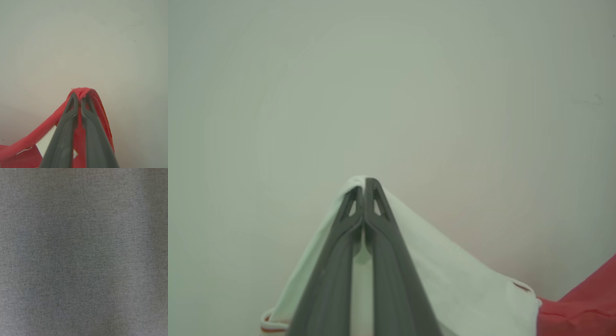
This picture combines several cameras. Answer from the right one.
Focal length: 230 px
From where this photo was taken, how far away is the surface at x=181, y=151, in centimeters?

23.3 centimeters

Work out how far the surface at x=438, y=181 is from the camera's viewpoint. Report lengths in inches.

15.5 inches

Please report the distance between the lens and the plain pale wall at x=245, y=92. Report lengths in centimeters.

26.2 centimeters

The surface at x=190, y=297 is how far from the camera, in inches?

7.7 inches

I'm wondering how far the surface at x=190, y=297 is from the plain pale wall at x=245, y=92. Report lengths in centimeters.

23.8 centimeters

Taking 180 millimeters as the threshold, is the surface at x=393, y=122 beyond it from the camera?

yes

